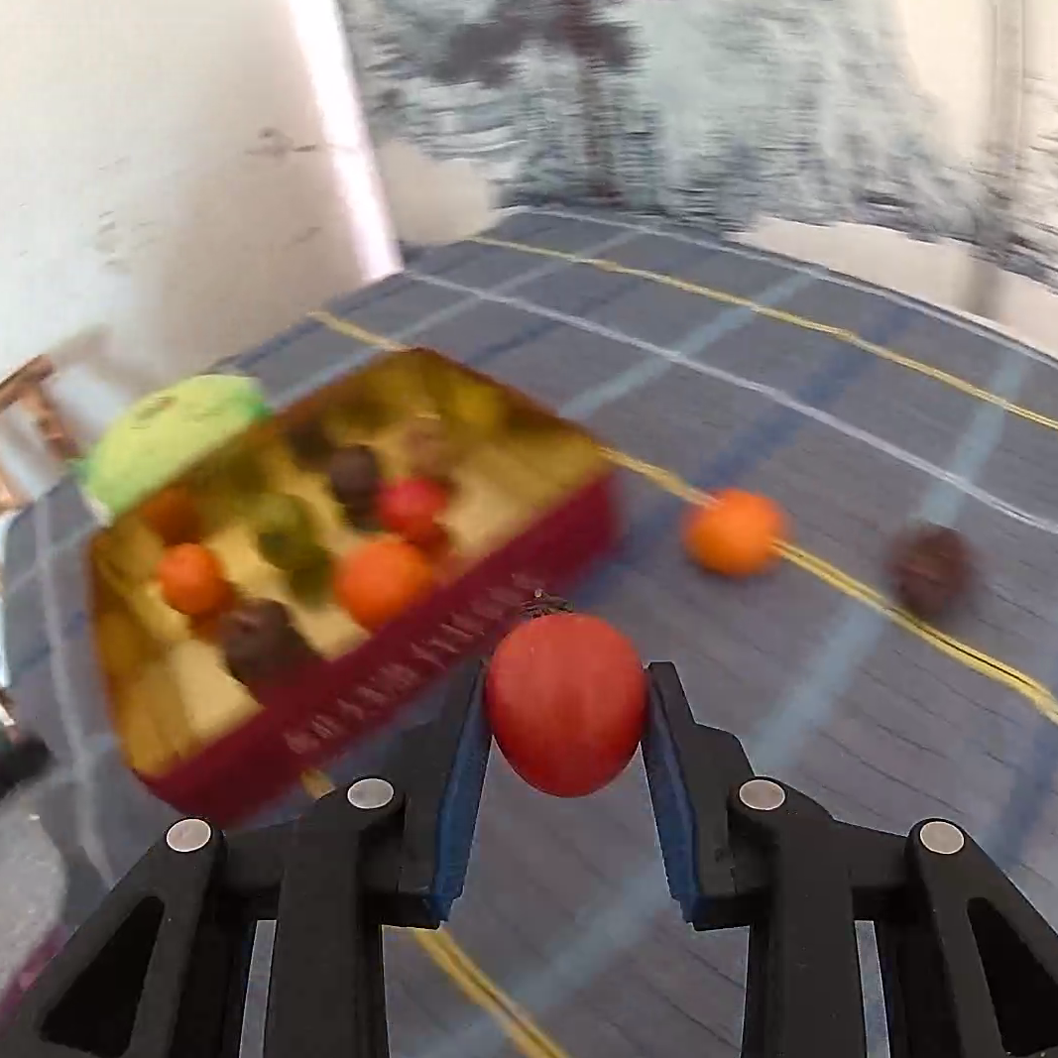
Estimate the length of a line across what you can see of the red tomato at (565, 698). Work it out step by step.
Real span ≈ 3.4 cm
Opposite edges: (528, 785), (600, 618)
Span in the image = √((600 − 528)² + (785 − 618)²) = 182 px
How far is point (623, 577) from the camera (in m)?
0.268
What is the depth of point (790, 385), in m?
0.365
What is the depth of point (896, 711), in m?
0.201
